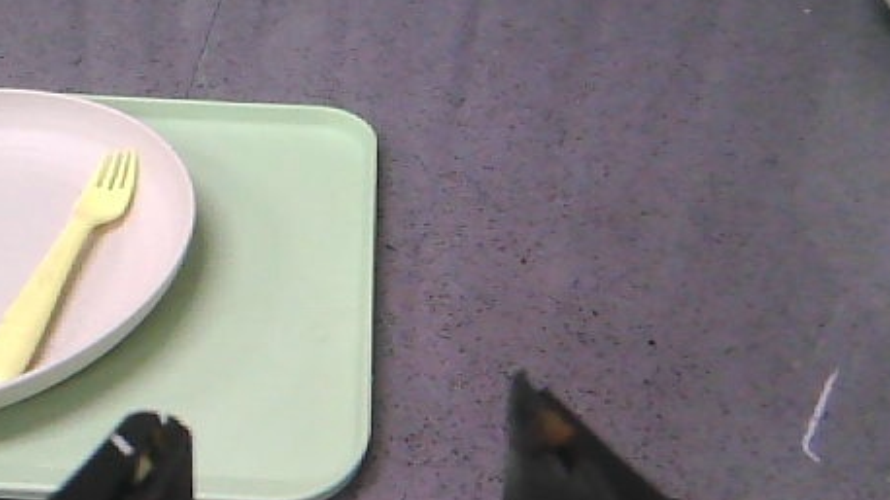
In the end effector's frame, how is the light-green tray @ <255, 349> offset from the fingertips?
Move the gripper 3.4 cm to the left, 12.4 cm down and 25.6 cm forward.

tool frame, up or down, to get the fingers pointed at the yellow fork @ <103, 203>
In the gripper frame, the vertical direction toward the yellow fork @ <103, 203> is down.

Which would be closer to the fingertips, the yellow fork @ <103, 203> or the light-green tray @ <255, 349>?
I'd say the light-green tray.

